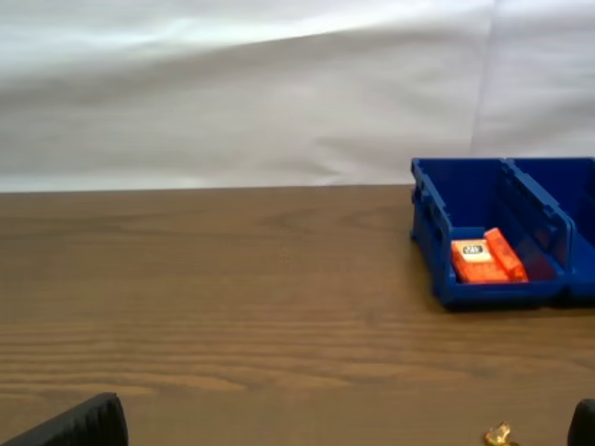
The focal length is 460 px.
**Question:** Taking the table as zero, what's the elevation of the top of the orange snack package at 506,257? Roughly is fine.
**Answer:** About 4 centimeters.

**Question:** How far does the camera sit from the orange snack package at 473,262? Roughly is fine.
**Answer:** About 40 centimeters.

